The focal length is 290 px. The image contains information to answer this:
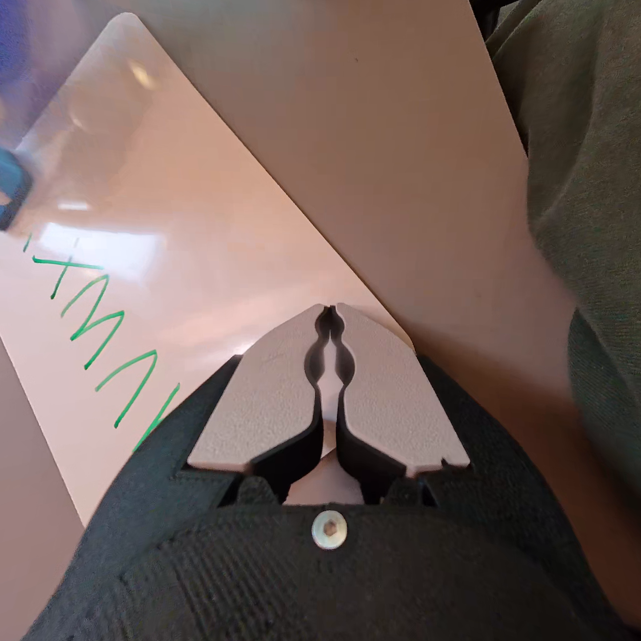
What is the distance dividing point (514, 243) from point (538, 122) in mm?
51

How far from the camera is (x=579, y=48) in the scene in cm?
11.5

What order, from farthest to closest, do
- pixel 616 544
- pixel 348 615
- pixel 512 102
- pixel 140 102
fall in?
1. pixel 140 102
2. pixel 512 102
3. pixel 616 544
4. pixel 348 615

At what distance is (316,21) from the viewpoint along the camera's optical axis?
17.0cm

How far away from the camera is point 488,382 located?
0.12 m

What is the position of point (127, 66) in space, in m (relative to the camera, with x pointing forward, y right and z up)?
(0.215, -0.132, 0.174)

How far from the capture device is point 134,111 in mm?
209

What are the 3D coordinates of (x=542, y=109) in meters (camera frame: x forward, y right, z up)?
(0.123, 0.094, 0.088)

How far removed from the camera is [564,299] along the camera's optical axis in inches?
4.67

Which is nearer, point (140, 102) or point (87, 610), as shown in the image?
point (87, 610)

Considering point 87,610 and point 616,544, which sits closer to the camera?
point 87,610

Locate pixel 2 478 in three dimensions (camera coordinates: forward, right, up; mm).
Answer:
(220, -232, -118)

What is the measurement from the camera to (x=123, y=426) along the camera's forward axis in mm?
187

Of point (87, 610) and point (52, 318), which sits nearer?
point (87, 610)

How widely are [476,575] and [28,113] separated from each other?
1.255 ft

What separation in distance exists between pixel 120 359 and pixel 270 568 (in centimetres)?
19.1

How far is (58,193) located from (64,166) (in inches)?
0.81

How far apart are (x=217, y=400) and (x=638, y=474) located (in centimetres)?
14.1

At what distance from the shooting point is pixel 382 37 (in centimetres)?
15.7

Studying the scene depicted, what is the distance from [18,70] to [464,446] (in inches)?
16.12

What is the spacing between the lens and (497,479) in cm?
5.9

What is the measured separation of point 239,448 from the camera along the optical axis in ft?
0.22

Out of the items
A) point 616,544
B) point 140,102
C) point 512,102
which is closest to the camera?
point 616,544
